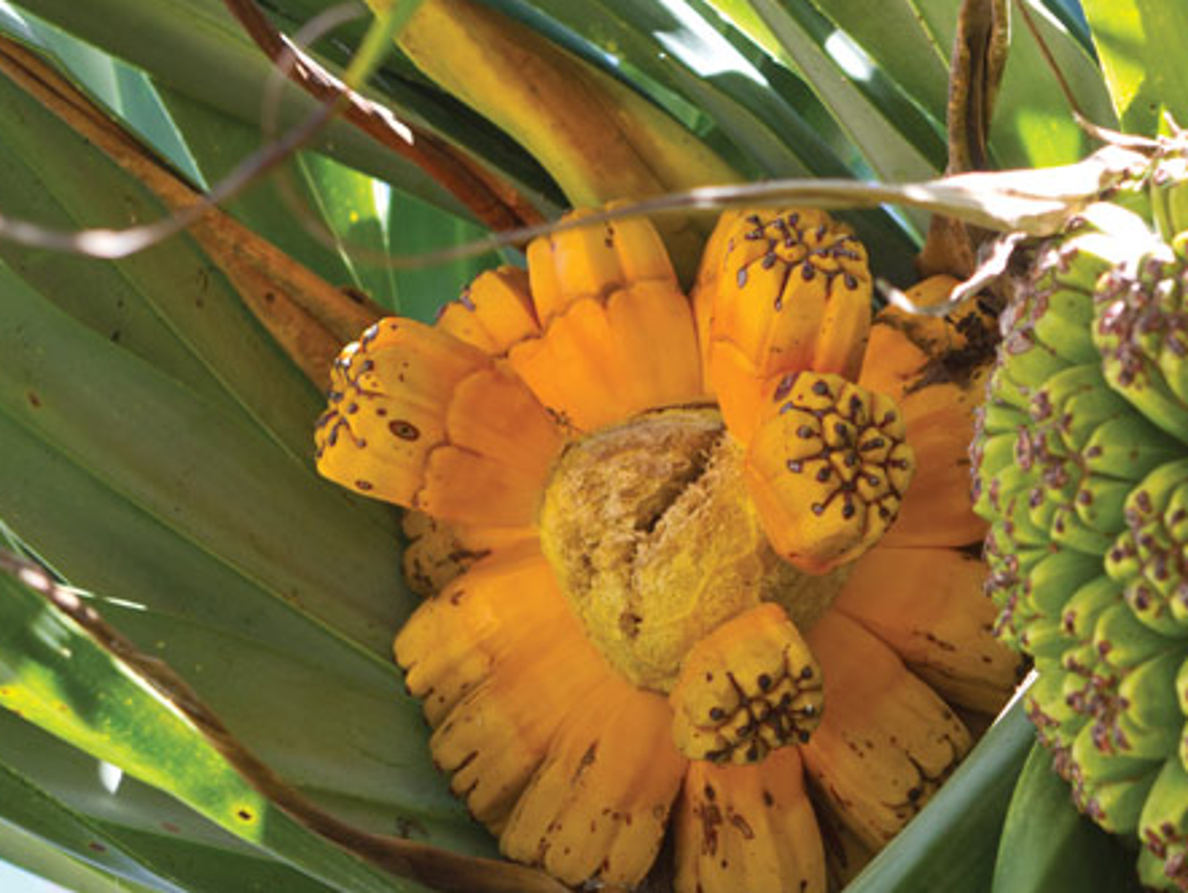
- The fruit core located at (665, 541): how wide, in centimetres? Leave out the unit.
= 5.0
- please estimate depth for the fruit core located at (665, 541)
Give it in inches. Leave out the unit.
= 24.9
